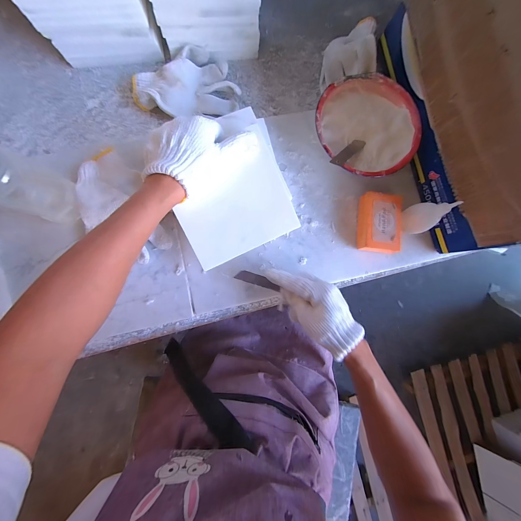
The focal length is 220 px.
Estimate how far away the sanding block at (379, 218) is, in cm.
36.4
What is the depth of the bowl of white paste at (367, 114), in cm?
36.9
